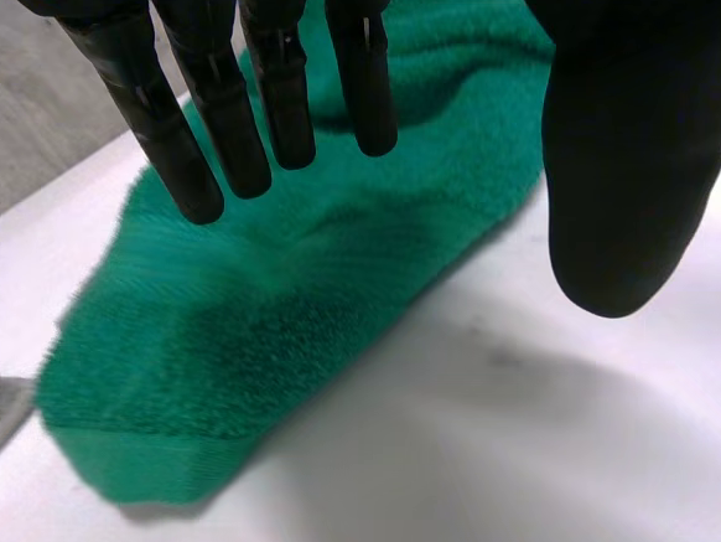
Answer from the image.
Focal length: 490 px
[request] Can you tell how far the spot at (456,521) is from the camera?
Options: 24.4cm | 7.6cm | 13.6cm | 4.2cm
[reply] 13.6cm
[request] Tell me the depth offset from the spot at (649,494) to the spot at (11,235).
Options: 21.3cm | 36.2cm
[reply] 36.2cm
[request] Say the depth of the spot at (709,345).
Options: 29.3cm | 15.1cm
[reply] 15.1cm
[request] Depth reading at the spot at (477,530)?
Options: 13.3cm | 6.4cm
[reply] 13.3cm
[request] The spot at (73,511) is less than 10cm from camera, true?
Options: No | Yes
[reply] No
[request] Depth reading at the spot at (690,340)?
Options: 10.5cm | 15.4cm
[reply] 15.4cm
